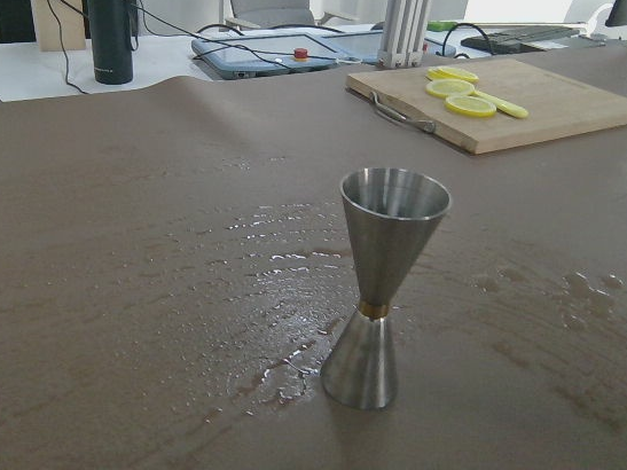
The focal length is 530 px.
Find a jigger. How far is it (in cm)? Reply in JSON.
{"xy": [396, 206], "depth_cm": 24.8}
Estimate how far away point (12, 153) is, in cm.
49.3
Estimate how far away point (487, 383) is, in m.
0.29
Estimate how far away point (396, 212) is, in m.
0.25
